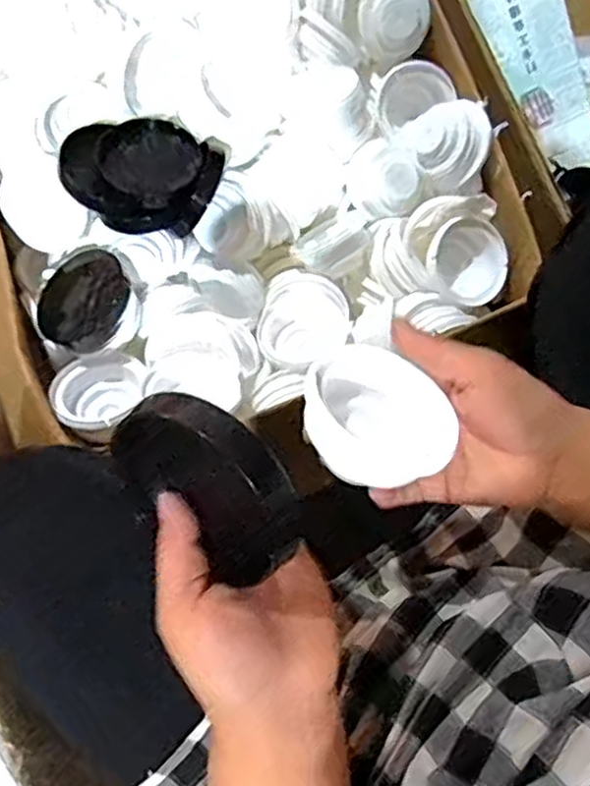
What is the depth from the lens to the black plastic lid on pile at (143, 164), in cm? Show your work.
Opposite edges: (96, 164), (204, 164)
Physical size across the view ≈ 9.4 cm
Size in the image = 204 - 96 = 108 px
Focal length ≈ 710 px
Distance = focal length × physical size / size in the image = 710 × 9.4 / 108 = 61.8 cm
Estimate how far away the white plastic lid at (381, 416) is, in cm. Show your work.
Opposite edges: (304, 417), (457, 417)
Physical size across the view ≈ 8.0 cm
Size in the image = 457 - 304 = 153 px
Distance = focal length × physical size / size in the image = 710 × 8.0 / 153 = 37.1 cm
